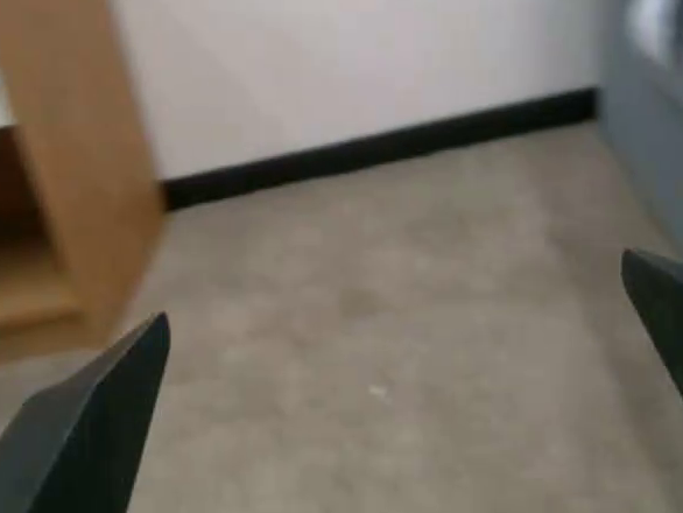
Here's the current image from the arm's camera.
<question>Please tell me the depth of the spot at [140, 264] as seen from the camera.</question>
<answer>0.964 meters.</answer>
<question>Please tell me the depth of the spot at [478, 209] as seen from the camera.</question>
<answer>0.879 meters.</answer>
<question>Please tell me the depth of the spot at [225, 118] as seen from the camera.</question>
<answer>1.024 meters.</answer>
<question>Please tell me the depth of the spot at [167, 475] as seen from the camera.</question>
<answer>0.650 meters.</answer>
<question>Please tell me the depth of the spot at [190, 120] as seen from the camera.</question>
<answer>1.029 meters.</answer>
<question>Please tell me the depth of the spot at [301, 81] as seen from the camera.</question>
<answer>0.990 meters.</answer>
